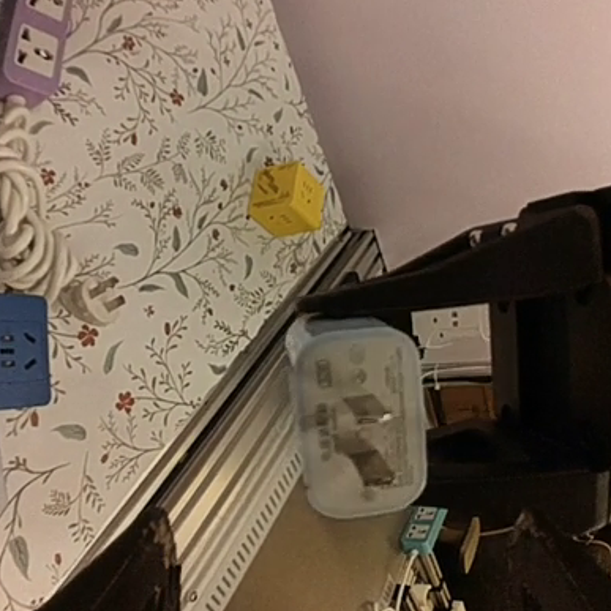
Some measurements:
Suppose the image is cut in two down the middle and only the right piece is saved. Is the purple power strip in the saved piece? no
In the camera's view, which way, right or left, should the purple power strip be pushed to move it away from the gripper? left
